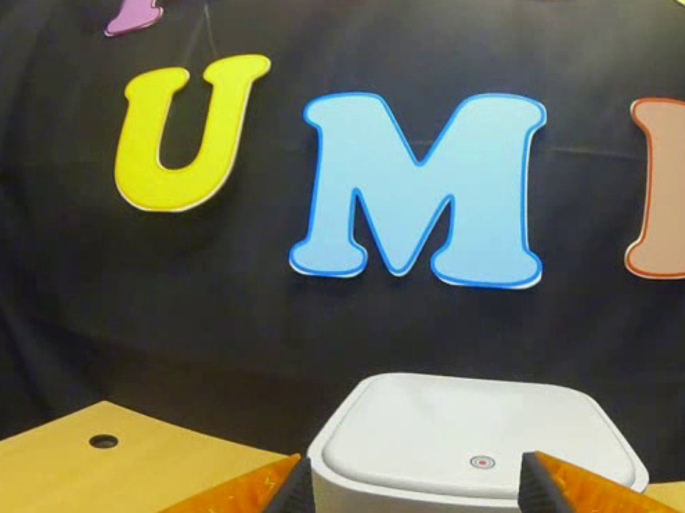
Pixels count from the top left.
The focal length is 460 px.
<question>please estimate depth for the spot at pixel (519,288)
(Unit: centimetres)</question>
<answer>54.9 cm</answer>
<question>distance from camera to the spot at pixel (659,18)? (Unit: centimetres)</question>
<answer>47.6 cm</answer>
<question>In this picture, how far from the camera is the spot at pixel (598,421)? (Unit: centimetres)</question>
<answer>27.1 cm</answer>
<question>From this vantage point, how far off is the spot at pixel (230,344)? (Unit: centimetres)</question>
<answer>68.4 cm</answer>
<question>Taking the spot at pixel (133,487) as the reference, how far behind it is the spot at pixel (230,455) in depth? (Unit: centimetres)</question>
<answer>15.7 cm</answer>
